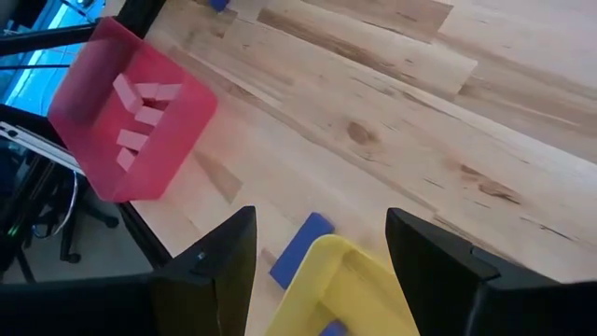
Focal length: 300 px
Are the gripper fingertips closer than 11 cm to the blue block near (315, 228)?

no

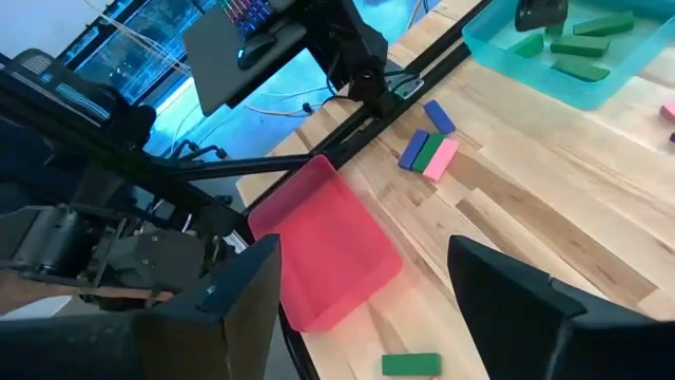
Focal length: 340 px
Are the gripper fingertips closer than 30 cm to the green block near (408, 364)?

no

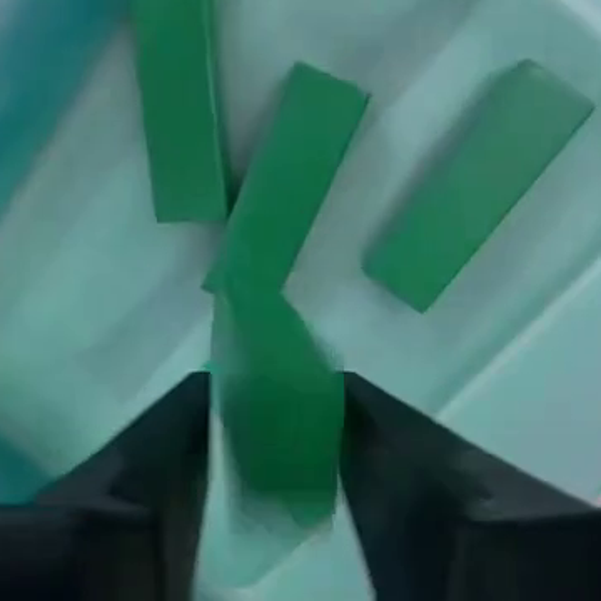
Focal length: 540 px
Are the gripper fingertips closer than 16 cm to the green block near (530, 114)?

yes

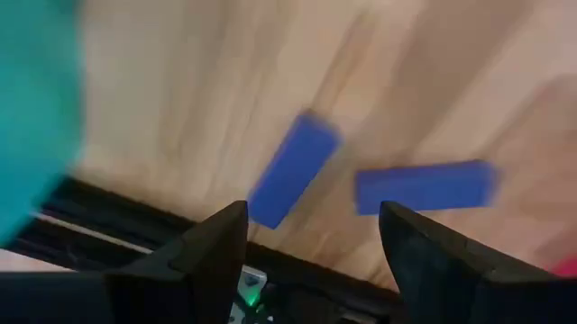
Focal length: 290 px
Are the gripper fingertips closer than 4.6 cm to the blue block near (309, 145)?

no

